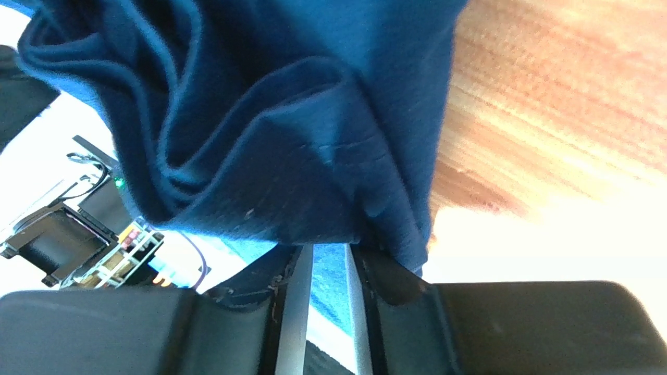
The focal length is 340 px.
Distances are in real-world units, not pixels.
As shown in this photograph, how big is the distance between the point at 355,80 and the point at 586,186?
55 millimetres

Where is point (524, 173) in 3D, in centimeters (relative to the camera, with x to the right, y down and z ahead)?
(4.5, -0.3, 7.7)

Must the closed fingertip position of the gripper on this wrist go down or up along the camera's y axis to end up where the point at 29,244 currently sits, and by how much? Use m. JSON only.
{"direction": "down", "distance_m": 0.044}

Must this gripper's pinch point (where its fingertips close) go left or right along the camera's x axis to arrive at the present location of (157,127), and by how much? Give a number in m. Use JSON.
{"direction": "left", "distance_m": 0.047}

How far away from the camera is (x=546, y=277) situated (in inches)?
4.02

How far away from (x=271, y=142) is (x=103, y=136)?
369 millimetres

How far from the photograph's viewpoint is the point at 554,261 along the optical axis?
94 mm

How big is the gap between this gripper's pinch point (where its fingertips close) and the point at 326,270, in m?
0.05

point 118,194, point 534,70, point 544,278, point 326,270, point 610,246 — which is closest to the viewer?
point 534,70

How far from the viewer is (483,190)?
8.9cm

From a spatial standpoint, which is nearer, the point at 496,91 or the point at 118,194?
the point at 496,91

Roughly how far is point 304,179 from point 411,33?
0.147ft

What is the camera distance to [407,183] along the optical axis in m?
0.10

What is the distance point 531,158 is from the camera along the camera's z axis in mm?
73

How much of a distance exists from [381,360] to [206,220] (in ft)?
0.17

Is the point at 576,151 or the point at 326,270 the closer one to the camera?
the point at 576,151

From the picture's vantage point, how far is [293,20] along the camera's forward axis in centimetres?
7.7

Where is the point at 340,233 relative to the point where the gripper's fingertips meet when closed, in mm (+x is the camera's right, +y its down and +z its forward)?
(4, -3, -45)

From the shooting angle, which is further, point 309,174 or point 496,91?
point 309,174

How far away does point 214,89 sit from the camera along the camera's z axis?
8.7 centimetres

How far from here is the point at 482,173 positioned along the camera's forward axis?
0.277ft

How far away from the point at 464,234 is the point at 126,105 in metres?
0.11

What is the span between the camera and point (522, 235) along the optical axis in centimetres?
9.4

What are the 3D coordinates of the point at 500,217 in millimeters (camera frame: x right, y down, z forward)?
(48, 9, 93)

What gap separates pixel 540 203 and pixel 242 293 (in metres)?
0.07

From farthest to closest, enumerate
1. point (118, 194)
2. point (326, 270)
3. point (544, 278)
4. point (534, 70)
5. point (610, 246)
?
point (118, 194) → point (326, 270) → point (544, 278) → point (610, 246) → point (534, 70)

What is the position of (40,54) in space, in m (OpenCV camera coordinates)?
(-0.077, -0.035, 0.089)
